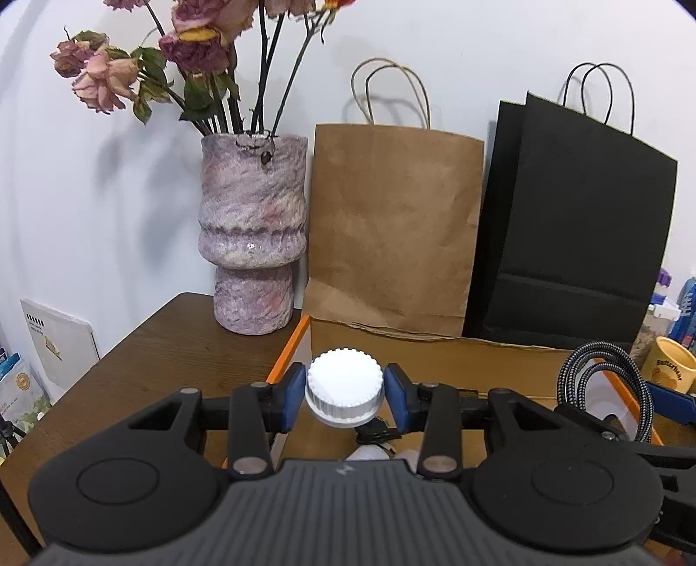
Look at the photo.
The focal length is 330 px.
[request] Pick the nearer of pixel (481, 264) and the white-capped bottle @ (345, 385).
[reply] The white-capped bottle @ (345, 385).
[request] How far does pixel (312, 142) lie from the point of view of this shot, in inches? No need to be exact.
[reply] Approx. 16 inches.
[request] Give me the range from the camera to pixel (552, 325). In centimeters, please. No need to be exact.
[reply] Approx. 33 centimeters.
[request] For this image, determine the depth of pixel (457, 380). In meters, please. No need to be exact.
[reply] Approx. 0.32 meters.
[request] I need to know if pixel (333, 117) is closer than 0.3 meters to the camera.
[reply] No.
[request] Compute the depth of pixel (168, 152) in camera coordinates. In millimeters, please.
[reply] Approx. 428 millimeters.
